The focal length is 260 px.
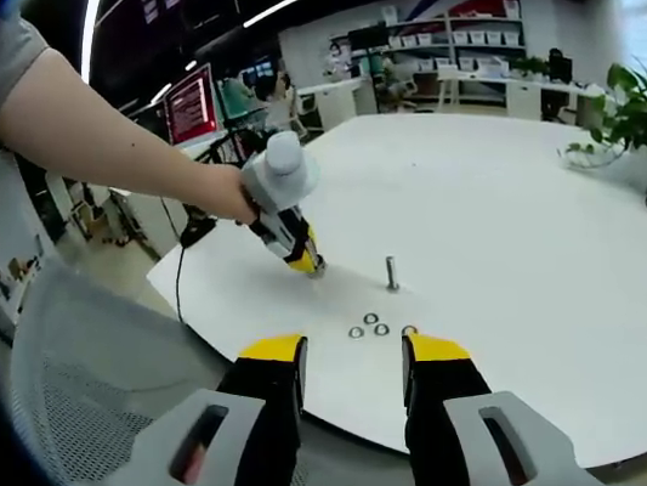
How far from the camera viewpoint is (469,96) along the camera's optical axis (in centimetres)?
380.4

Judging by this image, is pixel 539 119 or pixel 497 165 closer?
pixel 497 165

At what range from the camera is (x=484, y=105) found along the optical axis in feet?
11.829

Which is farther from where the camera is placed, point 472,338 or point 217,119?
point 217,119

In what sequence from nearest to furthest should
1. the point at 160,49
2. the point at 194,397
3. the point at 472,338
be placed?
the point at 194,397
the point at 472,338
the point at 160,49

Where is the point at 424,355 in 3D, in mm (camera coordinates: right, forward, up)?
(38, 87, -44)

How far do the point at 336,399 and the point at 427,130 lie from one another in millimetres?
895

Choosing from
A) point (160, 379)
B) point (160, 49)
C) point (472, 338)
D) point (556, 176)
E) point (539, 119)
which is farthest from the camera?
point (160, 49)

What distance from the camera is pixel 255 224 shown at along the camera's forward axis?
0.296 meters

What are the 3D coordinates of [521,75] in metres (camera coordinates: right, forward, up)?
(2.383, 1.919, 2.006)

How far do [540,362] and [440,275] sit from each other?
0.191m

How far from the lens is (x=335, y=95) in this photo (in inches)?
128.80

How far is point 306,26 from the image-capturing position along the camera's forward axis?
4659 mm

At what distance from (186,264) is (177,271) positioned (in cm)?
2.8

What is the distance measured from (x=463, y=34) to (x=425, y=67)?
3.828 ft

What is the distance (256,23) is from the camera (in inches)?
161.53

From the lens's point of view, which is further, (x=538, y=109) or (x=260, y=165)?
(x=538, y=109)

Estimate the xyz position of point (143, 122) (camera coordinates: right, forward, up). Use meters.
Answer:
(-3.675, 3.792, 2.294)

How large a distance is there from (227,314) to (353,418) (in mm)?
254

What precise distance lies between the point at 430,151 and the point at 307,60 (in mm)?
6420

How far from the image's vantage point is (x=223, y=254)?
1.718 feet

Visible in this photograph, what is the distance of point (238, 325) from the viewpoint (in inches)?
14.26

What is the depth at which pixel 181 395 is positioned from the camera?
0.895 ft
